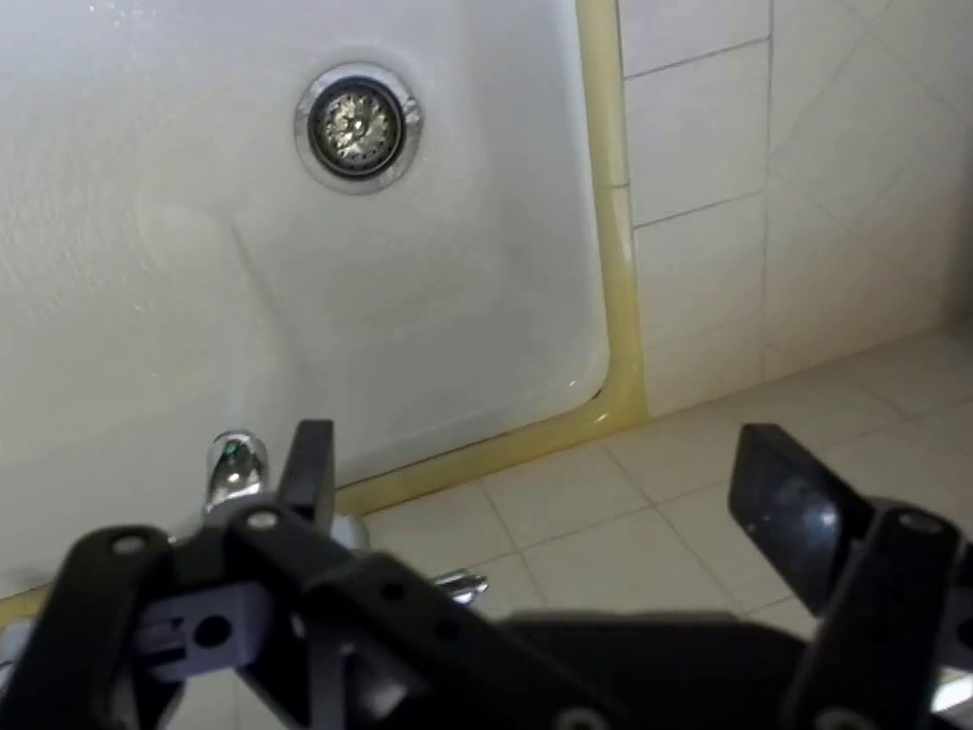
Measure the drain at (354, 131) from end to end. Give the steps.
Actual size ≈ 11.0 cm
Edge pixels: (328, 186), (385, 71)
Apparent size = √((385 − 328)² + (186 − 71)²) = 128 px
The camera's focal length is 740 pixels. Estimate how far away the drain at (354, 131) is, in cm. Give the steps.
Distance = focal length × actual size / apparent size = 740 × 11.0 / 128 = 63.6 cm
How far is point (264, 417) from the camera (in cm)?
69.8
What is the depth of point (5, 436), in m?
0.703
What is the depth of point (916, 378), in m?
0.628
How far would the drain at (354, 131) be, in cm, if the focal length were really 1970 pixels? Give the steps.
Distance = focal length × actual size / apparent size = 1970 × 11.0 / 128 = 169.3 cm
